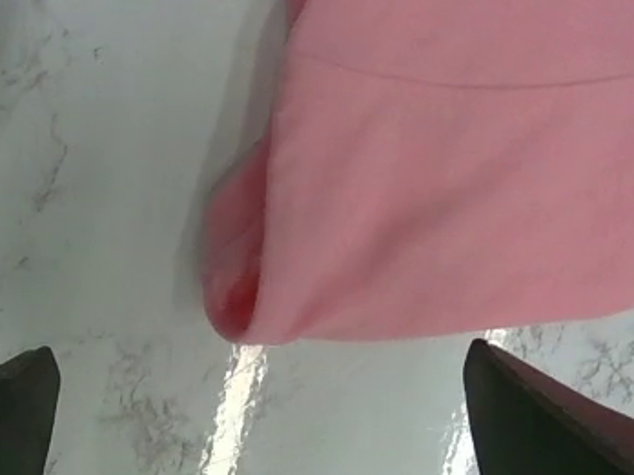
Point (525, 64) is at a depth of 26.0 cm.
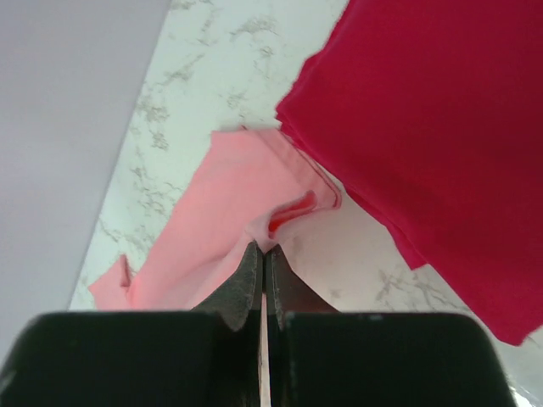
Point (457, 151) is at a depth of 18.3 cm.
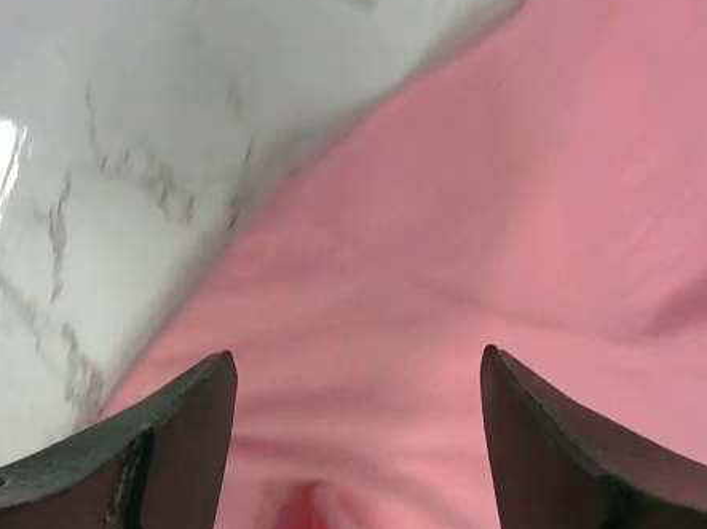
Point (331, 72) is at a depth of 18.9 cm.
